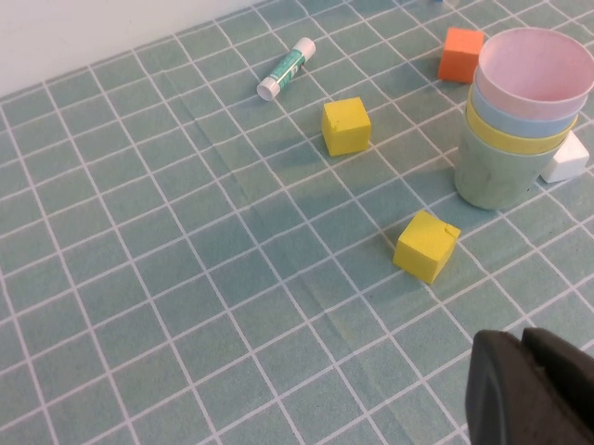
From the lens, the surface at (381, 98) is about fifty-seven centimetres away.
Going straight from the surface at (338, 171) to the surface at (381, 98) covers eleven centimetres.
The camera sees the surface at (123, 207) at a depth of fifty centimetres.
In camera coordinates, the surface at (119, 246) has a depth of forty-eight centimetres.
